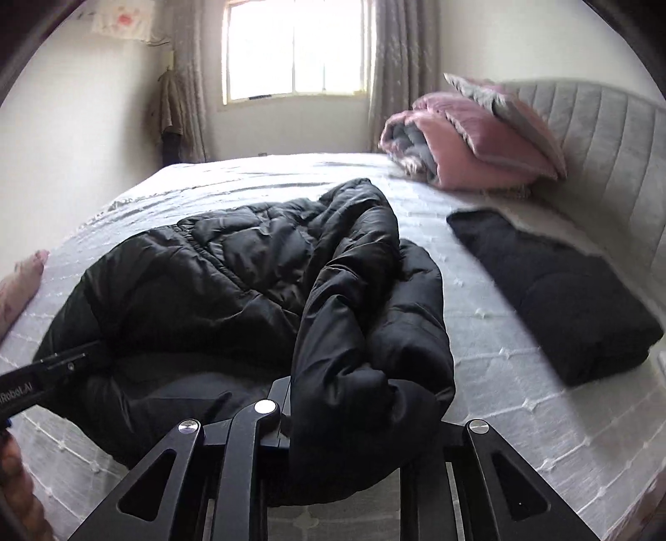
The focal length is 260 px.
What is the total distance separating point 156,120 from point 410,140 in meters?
2.197

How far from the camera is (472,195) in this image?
70.0 centimetres

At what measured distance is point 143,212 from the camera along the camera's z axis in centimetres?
61.0

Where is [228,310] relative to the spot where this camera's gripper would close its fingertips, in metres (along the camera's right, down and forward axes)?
(-0.076, -0.022, 0.040)

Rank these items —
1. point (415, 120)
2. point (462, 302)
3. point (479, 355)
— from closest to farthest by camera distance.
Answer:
point (479, 355), point (462, 302), point (415, 120)

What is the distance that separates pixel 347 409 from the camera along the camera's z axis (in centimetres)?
6.4

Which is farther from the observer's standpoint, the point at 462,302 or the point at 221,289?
the point at 462,302

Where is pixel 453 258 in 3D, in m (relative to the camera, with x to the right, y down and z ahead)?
(0.197, -0.052, 0.379)

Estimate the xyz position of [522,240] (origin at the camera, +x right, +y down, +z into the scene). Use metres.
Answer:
(0.283, -0.075, 0.296)

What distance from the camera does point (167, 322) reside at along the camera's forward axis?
16.5cm

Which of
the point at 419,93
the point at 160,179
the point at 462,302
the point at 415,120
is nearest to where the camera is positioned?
the point at 462,302

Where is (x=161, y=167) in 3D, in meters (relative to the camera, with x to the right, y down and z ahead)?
(-1.717, -1.230, 1.867)

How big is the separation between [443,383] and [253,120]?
2666 mm

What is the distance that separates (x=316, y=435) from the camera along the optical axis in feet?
0.205

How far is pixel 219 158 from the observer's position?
213.3 cm

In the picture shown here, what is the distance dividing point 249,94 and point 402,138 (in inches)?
77.21

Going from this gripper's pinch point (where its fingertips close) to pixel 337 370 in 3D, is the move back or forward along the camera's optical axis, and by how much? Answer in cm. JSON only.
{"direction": "back", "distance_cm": 5.3}

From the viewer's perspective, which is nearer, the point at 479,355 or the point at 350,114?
the point at 479,355

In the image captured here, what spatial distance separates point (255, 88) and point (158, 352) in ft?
9.030

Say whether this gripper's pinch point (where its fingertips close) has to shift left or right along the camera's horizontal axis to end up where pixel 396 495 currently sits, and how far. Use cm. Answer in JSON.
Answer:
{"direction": "right", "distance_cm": 4.1}

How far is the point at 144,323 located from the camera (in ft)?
0.537

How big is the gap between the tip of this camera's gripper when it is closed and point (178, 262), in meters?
0.150

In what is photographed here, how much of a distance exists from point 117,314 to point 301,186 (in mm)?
634

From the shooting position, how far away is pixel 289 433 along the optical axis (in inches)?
2.66

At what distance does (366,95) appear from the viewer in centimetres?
189.7

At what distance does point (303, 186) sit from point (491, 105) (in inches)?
29.02
